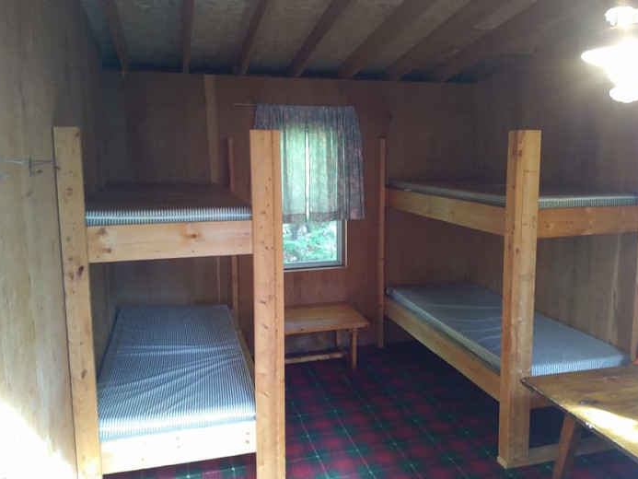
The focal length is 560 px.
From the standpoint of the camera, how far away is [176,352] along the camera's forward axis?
127 inches

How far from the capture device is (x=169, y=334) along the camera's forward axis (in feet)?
11.7

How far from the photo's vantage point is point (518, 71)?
4.21 meters

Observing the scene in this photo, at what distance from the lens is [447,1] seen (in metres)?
3.27

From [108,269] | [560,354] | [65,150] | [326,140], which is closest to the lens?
[65,150]

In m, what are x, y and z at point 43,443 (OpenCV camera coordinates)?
(-0.93, 0.69, 1.94)

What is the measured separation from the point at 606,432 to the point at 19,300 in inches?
73.9

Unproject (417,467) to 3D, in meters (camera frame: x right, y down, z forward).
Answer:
(0.51, 1.19, 2.92)

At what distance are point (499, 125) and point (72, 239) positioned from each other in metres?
3.43

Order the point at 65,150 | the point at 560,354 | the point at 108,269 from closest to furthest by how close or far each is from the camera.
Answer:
the point at 65,150
the point at 560,354
the point at 108,269

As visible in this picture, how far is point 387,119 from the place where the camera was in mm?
4679

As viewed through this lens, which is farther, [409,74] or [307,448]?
[409,74]

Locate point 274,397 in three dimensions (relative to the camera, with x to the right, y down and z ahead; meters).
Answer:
(-0.19, 0.69, 2.47)

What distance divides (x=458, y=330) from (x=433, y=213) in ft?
2.61

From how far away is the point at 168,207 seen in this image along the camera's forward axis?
2.48 metres

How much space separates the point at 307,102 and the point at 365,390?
7.36 feet

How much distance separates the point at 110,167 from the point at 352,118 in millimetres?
1872

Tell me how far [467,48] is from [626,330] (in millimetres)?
2159

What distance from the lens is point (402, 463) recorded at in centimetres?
297

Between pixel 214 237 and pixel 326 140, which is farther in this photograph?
pixel 326 140

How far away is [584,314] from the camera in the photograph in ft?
11.7

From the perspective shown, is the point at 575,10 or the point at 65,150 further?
the point at 575,10

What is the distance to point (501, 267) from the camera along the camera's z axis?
453 cm
